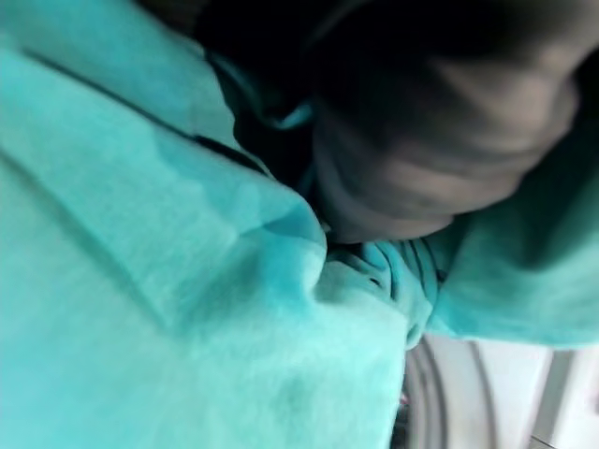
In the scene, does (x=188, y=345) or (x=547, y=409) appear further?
(x=547, y=409)

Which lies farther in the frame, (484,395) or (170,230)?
(484,395)

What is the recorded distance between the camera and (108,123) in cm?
5.8

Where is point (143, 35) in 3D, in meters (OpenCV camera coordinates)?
(-0.035, -0.045, 0.063)

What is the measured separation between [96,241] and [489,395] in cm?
30.0

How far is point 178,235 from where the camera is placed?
62mm

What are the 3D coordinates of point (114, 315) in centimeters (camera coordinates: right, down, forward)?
(-3.4, 1.3, 5.3)

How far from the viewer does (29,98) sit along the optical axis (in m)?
0.052

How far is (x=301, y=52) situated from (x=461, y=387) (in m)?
0.294

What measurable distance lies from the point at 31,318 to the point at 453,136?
0.240 ft

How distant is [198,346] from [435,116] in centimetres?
6.1

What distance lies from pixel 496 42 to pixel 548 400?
290 millimetres

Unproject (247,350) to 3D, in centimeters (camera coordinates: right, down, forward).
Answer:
(-1.3, 2.4, 6.5)

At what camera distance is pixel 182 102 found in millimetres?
68

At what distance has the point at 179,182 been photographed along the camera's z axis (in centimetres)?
6.3

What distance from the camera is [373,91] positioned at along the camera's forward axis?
0.049 metres

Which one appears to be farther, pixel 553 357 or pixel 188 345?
pixel 553 357

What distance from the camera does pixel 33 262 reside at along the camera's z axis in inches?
1.86

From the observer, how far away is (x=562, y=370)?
22.7 centimetres

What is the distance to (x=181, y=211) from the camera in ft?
0.205
